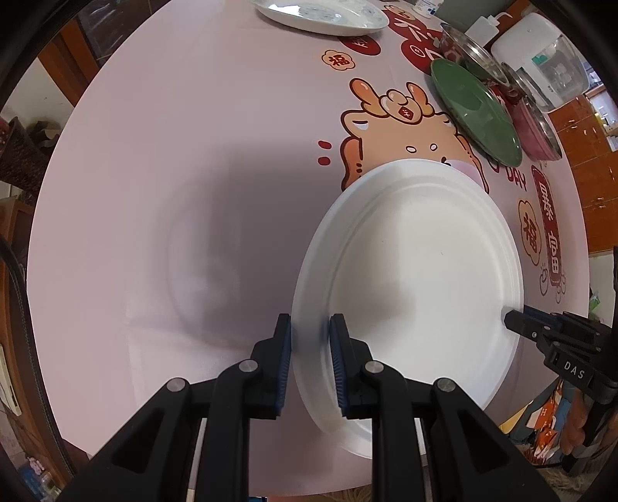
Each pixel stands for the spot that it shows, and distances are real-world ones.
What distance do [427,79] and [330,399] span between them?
345 mm

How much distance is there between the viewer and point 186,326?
12.8 centimetres

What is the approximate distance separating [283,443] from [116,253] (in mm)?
174

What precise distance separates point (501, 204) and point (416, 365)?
208 mm

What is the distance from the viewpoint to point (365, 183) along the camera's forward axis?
13.1 centimetres

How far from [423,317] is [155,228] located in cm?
19.3

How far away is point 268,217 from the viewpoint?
0.145m

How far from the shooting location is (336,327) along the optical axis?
10.6 cm

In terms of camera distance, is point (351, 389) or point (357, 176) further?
point (357, 176)

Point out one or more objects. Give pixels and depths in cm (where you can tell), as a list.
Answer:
- steel bowl (471, 58)
- green plate (474, 107): 21.0 cm
- patterned white dish (320, 14)
- tabletop (192, 155): 13.8 cm

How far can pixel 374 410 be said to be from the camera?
0.212 feet

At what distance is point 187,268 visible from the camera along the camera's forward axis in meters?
0.132

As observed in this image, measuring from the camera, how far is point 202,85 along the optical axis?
144 millimetres

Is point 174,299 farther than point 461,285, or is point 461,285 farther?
point 461,285

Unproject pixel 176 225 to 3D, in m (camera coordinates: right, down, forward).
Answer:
(-0.083, -0.023, 0.133)

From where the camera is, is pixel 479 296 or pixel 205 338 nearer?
pixel 205 338

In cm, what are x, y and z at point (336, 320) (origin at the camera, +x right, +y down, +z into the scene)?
(1.4, 2.8, 11.1)

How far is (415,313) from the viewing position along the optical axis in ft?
0.498
